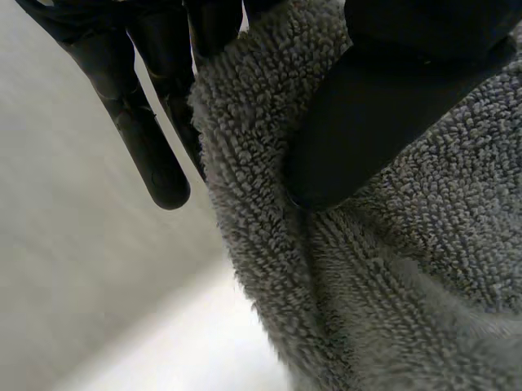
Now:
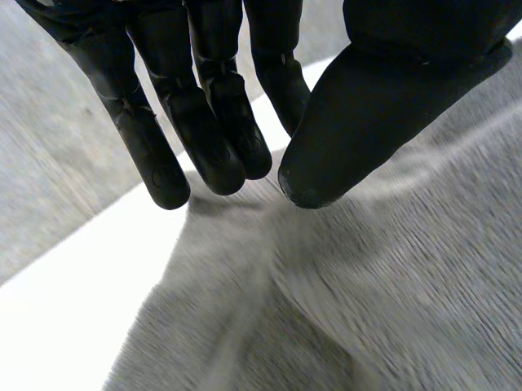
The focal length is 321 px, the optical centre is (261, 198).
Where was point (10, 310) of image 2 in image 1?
[173, 330]
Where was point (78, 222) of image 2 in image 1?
[211, 259]
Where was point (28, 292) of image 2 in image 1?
[183, 316]
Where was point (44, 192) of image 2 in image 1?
[190, 234]
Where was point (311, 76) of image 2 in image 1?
hidden
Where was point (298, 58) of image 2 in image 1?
hidden
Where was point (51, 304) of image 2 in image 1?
[208, 331]
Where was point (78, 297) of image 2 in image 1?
[231, 330]
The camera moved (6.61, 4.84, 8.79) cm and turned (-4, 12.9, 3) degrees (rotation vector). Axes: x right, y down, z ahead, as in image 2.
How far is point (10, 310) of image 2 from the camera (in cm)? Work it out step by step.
Match in image 1: (173, 330)
Lens distortion: small
Corrected for the turn = (173, 330) rotated by (4, -12.9, -3) degrees = (100, 322)
Disparity in x = 100 - 10 = 90 px
Pixels from centre = 100 - 261 = -161 px
Depth = (focal length * move right - pixels from centre * move ahead) / disparity = (321 * 6.61 - (-161) * 8.79) / 90 = (2121.81 - (-1415.19)) / 90 = 3537 / 90 = 39.3 cm
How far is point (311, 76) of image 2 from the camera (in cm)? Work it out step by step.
Match in image 1: hidden, so can't triangulate
Depth by eye ~ 74.4 cm
